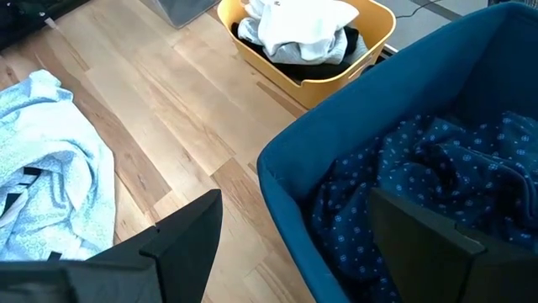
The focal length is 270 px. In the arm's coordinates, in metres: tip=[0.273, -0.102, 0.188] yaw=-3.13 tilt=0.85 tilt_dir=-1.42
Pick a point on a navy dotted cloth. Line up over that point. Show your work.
Navy dotted cloth: at (462, 171)
Where the gripper would land: (311, 244)
Error right in the image ≈ 0.111 m
Error up in the image ≈ 0.044 m
Image right, in the arm's axes = (cos(yaw), sin(yaw)) = (cos(-3.13), sin(-3.13)) = (-1.000, -0.012)
Image up, in the arm's axes = (-sin(yaw), cos(yaw)) = (0.012, -1.000)
Move = error right × image right + error up × image up = 0.111 × (-1.000, -0.012) + 0.044 × (0.012, -1.000) = (-0.110, -0.045) m
Target = tip + move = (0.273, -0.102) + (-0.110, -0.045) = (0.163, -0.147) m
Distance to move = √((-0.110)² + (-0.045)²) = 0.119 m
Lined up before the move (within 0.02 m)? 0.119 ≥ 0.02, so no
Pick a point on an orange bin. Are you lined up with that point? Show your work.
Orange bin: at (374, 22)
Where the gripper would land: (311, 244)
Error right in the image ≈ 0.093 m
Error up in the image ≈ 0.267 m
Image right, in the arm's axes = (cos(yaw), sin(yaw)) = (cos(-3.13), sin(-3.13)) = (-1.000, -0.012)
Image up, in the arm's axes = (-sin(yaw), cos(yaw)) = (0.012, -1.000)
Move = error right × image right + error up × image up = 0.093 × (-1.000, -0.012) + 0.267 × (0.012, -1.000) = (-0.090, -0.268) m
Target = tip + move = (0.273, -0.102) + (-0.090, -0.268) = (0.183, -0.370) m
Distance to move = √((-0.090)² + (-0.268)²) = 0.283 m
Lined up (within 0.02 m)? 0.283 ≥ 0.02, so no
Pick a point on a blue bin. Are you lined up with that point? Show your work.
Blue bin: at (462, 74)
Where the gripper would land: (311, 244)
Error right in the image ≈ 0.170 m
Error up in the image ≈ 0.174 m
Image right, in the arm's axes = (cos(yaw), sin(yaw)) = (cos(-3.13), sin(-3.13)) = (-1.000, -0.012)
Image up, in the arm's axes = (-sin(yaw), cos(yaw)) = (0.012, -1.000)
Move = error right × image right + error up × image up = 0.170 × (-1.000, -0.012) + 0.174 × (0.012, -1.000) = (-0.168, -0.176) m
Target = tip + move = (0.273, -0.102) + (-0.168, -0.176) = (0.105, -0.278) m
Distance to move = √((-0.168)² + (-0.176)²) = 0.243 m
Lined up (within 0.02 m)? 0.243 ≥ 0.02, so no
